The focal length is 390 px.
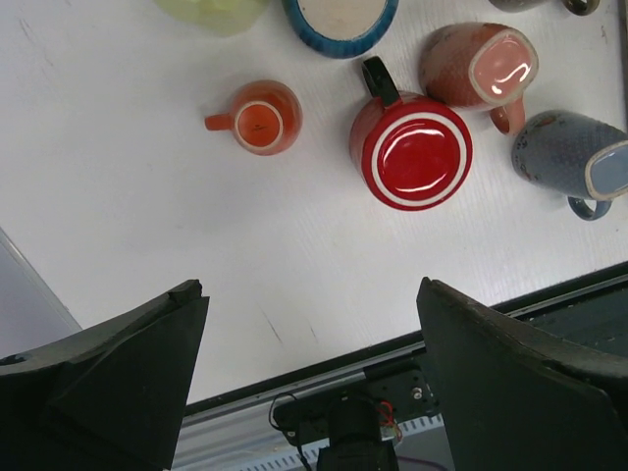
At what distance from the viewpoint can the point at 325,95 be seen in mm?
342

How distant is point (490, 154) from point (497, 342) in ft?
1.06

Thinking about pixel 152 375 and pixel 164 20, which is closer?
pixel 152 375

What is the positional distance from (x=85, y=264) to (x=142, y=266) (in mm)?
62

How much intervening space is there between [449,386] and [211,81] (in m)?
0.32

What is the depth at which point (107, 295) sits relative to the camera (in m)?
0.43

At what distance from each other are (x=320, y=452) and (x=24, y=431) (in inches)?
15.78

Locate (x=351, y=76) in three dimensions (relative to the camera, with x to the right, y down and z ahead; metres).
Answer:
(0.031, -0.144, 0.335)

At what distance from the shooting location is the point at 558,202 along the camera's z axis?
1.249ft

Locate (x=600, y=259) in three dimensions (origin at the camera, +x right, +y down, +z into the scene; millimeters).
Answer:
(303, 19, 406)

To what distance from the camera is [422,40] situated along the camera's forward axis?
0.32m

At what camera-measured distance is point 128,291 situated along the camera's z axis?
0.43 m

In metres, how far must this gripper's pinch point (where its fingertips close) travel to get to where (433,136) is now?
0.18

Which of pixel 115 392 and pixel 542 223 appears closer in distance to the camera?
pixel 115 392

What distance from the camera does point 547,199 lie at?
0.38m

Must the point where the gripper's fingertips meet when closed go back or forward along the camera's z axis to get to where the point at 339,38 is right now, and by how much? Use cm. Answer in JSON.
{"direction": "forward", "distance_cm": 11.8}

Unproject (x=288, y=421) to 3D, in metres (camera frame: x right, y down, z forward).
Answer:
(-0.036, 0.233, 0.496)

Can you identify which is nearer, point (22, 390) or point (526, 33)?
point (22, 390)

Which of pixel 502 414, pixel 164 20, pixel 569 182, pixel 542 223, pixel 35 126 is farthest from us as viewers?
pixel 542 223

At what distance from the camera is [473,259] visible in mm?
407

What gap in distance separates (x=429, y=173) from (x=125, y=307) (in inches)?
14.13

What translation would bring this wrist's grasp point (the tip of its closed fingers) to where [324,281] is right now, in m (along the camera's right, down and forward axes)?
(0.010, 0.026, 0.269)

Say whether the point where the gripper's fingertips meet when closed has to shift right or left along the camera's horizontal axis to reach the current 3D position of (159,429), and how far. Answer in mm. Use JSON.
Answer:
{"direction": "left", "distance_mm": 41}

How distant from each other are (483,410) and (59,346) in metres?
0.10

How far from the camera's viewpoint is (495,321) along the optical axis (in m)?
0.10

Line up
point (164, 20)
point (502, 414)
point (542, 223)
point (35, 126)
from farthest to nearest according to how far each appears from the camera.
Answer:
point (542, 223) → point (35, 126) → point (164, 20) → point (502, 414)

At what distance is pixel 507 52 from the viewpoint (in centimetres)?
24.9
